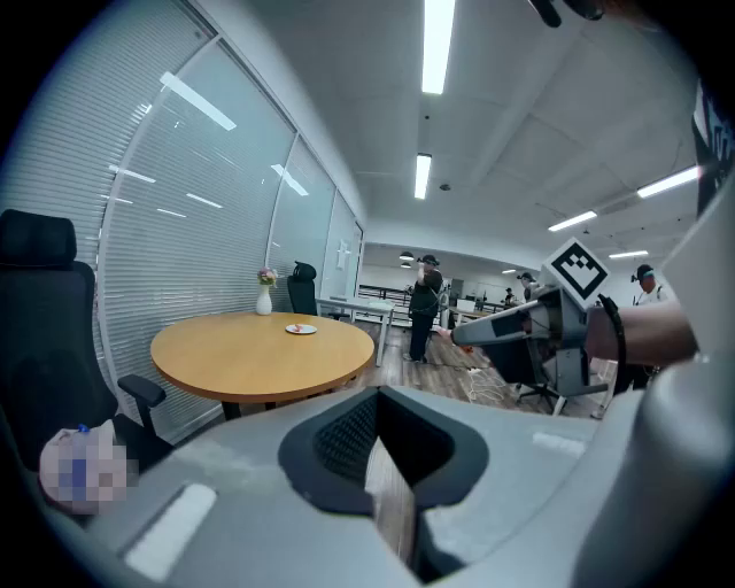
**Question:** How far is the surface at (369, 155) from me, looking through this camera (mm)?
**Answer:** Approximately 2785 millimetres.

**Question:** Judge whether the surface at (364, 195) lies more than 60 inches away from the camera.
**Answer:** Yes

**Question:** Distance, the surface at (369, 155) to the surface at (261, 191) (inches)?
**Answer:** It's about 104.5 inches.

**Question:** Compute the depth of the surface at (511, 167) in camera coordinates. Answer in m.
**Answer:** 2.322 metres, roughly.

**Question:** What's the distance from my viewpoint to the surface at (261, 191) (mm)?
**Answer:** 1091 millimetres or so.

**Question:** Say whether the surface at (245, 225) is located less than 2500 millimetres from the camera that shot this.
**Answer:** Yes

